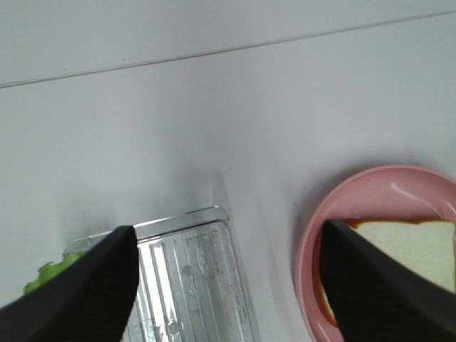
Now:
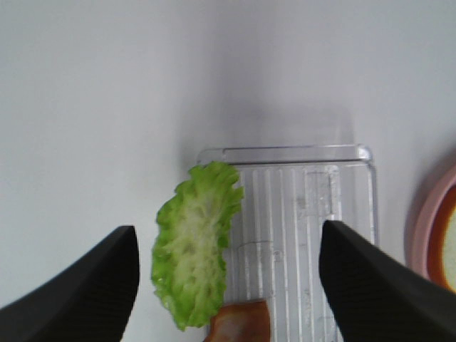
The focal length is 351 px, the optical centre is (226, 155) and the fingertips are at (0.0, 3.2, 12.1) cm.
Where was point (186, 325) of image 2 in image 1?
out of view
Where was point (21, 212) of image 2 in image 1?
out of view
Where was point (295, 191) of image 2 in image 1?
[179, 260]
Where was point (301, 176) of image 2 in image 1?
[182, 244]
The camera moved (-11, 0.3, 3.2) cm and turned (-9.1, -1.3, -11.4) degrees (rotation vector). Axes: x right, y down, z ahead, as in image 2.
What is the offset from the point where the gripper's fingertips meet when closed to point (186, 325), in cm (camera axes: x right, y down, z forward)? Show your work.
Same point in image 1: out of view, so can't triangulate
Depth by eye ≈ 21.6 cm
Right of the camera = (x - centre x) * depth / focal length = (186 - 226) * 21.6 / 351 = -2.5 cm
Down from the camera = (y - centre y) * depth / focal length = (325 - 155) * 21.6 / 351 = 10.5 cm
Offset = (right, down, depth) - fingertips = (-2.5, 10.5, 21.6) - (0.0, 3.2, 12.1) = (-2.5, 7.3, 9.5) cm
Would closing now pinch that exact spot? no
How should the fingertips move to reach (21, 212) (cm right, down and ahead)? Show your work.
Same point in image 1: out of view, so can't triangulate
Depth by eye ≈ 28.7 cm
Right of the camera ≈ -16.6 cm
Down from the camera ≈ 4.6 cm
Offset = (right, down, depth) - fingertips = (-16.6, 4.6, 28.7) - (0.0, 3.2, 12.1) = (-16.6, 1.4, 16.6) cm
Would closing now pinch that exact spot? no
